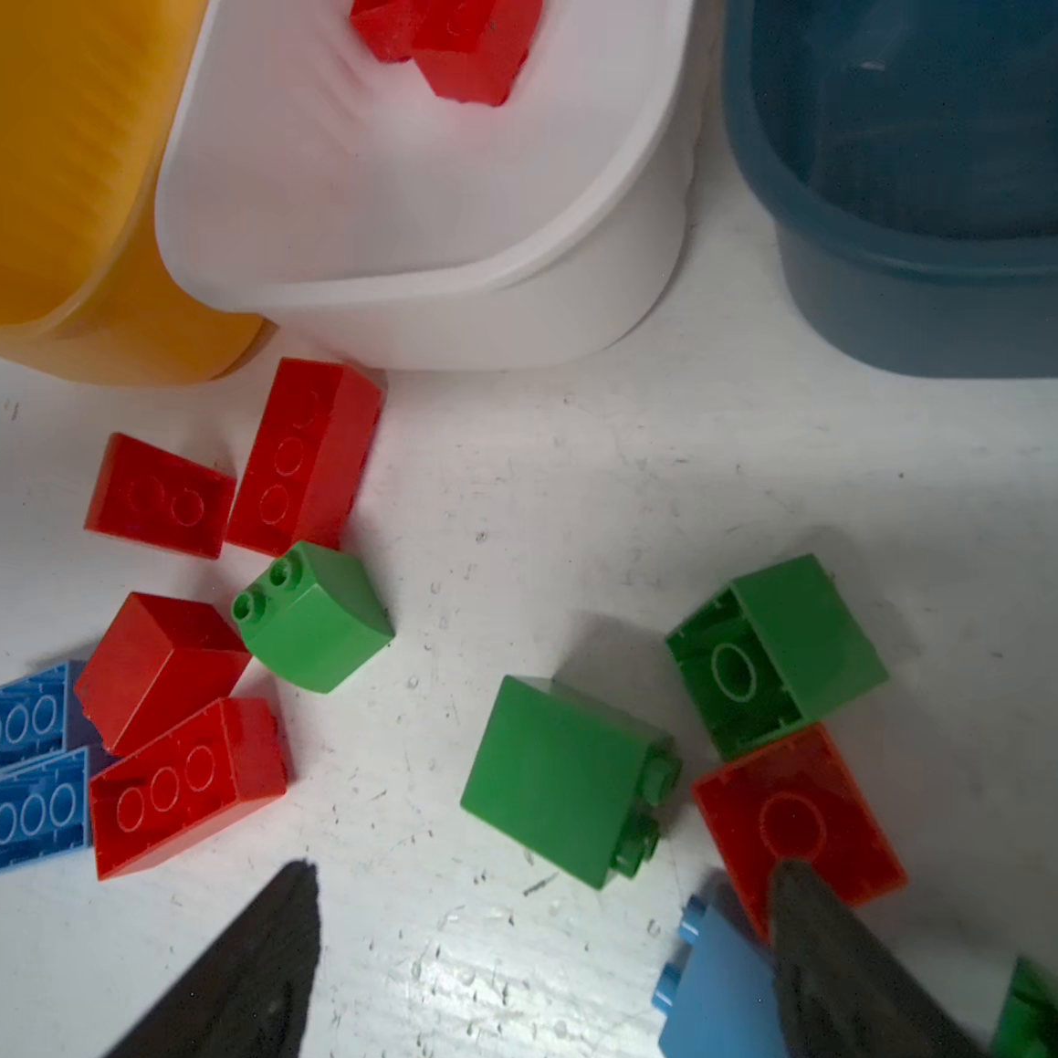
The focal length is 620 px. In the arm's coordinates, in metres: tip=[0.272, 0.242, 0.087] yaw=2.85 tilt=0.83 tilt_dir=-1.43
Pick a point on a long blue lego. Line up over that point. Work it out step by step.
Long blue lego: at (722, 1040)
Going straight down, the gripper lands at: (627, 837)
Gap right in the image ≈ 0.017 m
Gap up in the image ≈ -0.036 m
Image right, in the arm's axes = (cos(yaw), sin(yaw)) = (cos(2.85), sin(2.85)) = (-0.958, 0.287)
Image up, in the arm's axes = (-sin(yaw), cos(yaw)) = (-0.287, -0.958)
Move = gap right * image right + gap up * image up = 0.017 * (-0.958, 0.287) + (-0.036) * (-0.287, -0.958) = (-0.006, 0.039) m
Goal = tip + move = (0.272, 0.242) + (-0.006, 0.039) = (0.266, 0.281) m
Length of the move = sqrt((-0.006)^2 + 0.039^2) = 0.039 m
Lined up already (within 0.02 m)? 0.039 >= 0.02, so no
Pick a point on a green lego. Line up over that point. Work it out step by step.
Green lego: at (777, 655)
Going straight down, the gripper lands at: (627, 837)
Gap right in the image ≈ 0.035 m
Gap up in the image ≈ 0.036 m
Image right, in the arm's axes = (cos(yaw), sin(yaw)) = (cos(2.85), sin(2.85)) = (-0.958, 0.287)
Image up, in the arm's axes = (-sin(yaw), cos(yaw)) = (-0.287, -0.958)
Move = gap right * image right + gap up * image up = 0.035 * (-0.958, 0.287) + 0.036 * (-0.287, -0.958) = (-0.044, -0.024) m
Goal = tip + move = (0.272, 0.242) + (-0.044, -0.024) = (0.228, 0.218) m
Length of the move = sqrt((-0.044)^2 + (-0.024)^2) = 0.050 m
Lined up already (within 0.02 m)? 0.050 >= 0.02, so no
